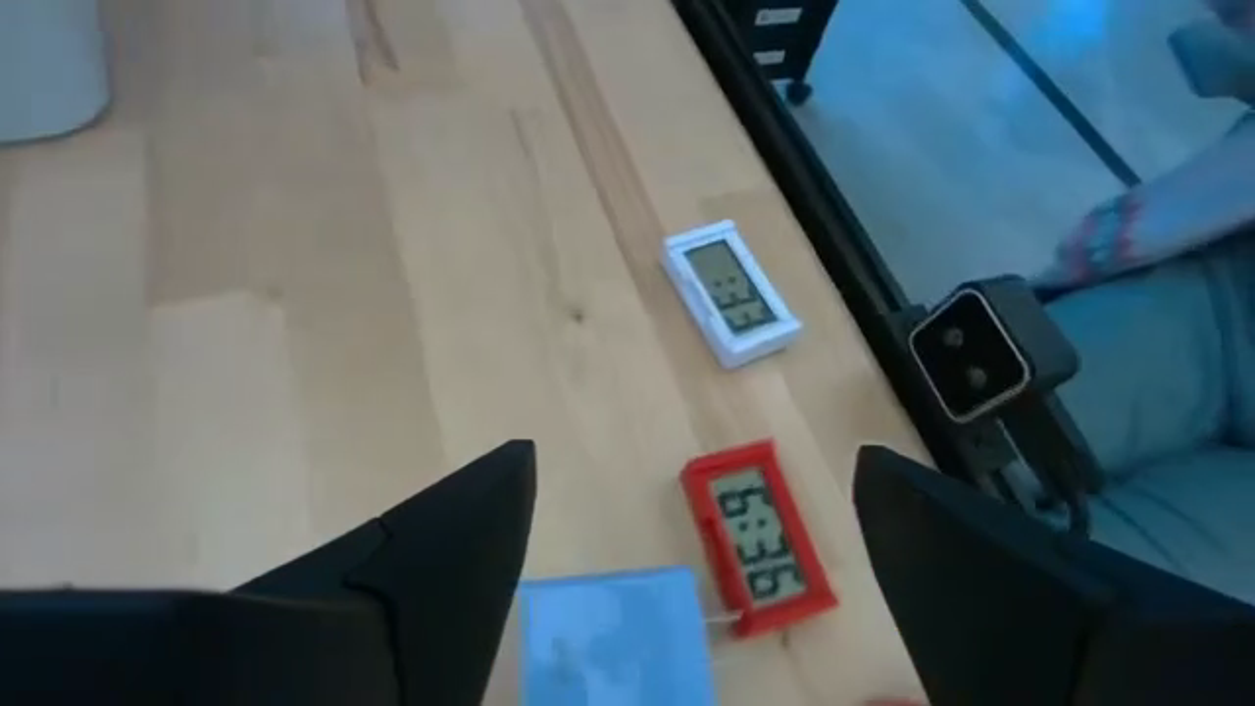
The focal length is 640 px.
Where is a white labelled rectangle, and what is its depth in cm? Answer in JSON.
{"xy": [730, 295], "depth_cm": 27.3}
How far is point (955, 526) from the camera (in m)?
0.077
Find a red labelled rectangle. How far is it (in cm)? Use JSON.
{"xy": [755, 534], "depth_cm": 22.4}
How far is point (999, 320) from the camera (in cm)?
23.3
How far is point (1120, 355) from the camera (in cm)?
63.4
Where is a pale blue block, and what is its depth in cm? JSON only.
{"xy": [612, 632], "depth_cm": 18.8}
